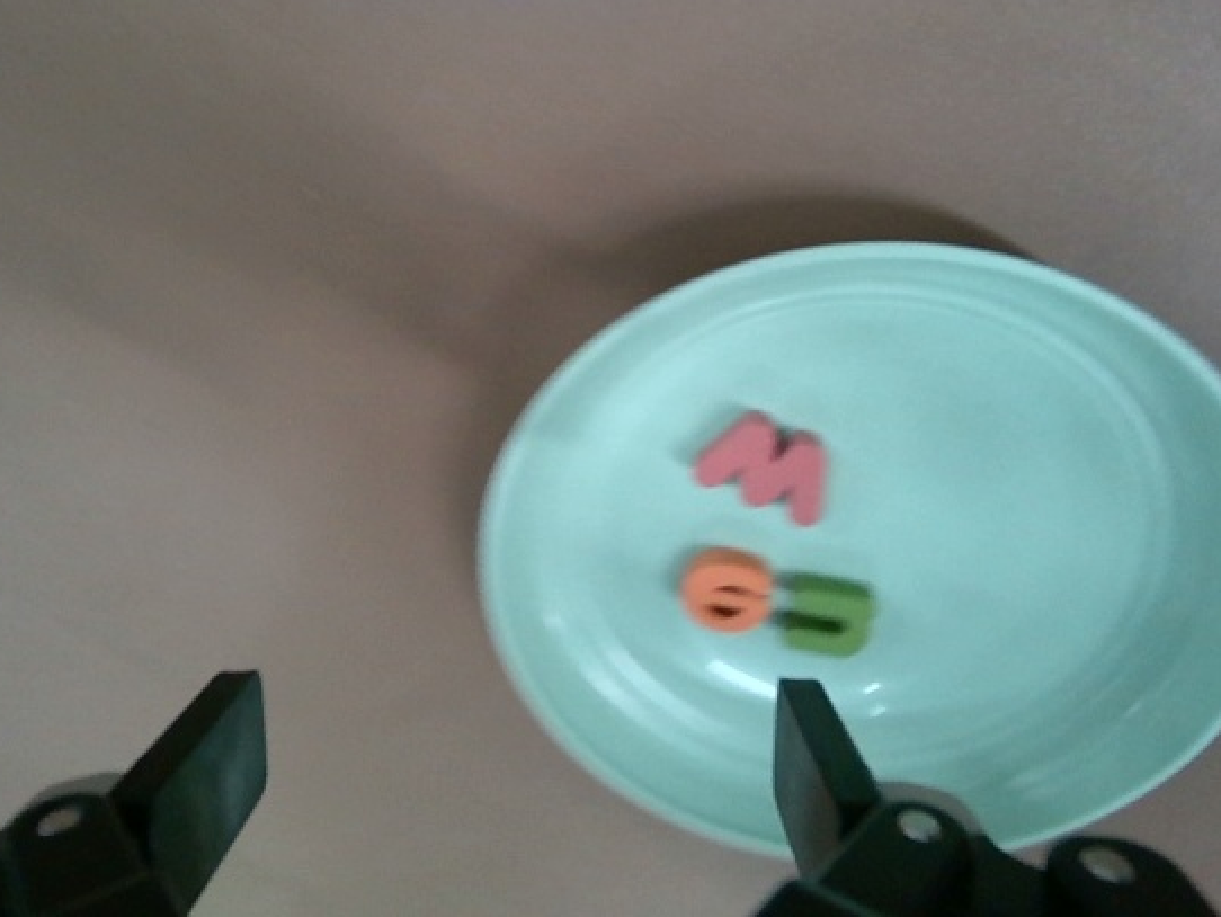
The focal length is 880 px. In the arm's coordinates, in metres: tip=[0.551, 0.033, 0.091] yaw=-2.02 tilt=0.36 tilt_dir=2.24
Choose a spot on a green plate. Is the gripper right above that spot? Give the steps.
Green plate: at (1120, 399)
Where the gripper would land: (591, 468)
Offset right in the image: about 0.127 m
Offset up in the image: about 0.031 m
Image right, in the arm's axes = (cos(yaw), sin(yaw)) = (cos(-2.02), sin(-2.02)) = (-0.434, -0.901)
Image up, in the arm's axes = (-sin(yaw), cos(yaw)) = (0.901, -0.434)
Move = offset right * image right + offset up * image up = 0.127 * (-0.434, -0.901) + 0.031 * (0.901, -0.434) = (-0.027, -0.128) m
Target = tip + move = (0.551, 0.033) + (-0.027, -0.128) = (0.524, -0.095) m
Distance to move = sqrt((-0.027)^2 + (-0.128)^2) = 0.131 m
Lined up (within 0.02 m)? 0.131 >= 0.02, so no
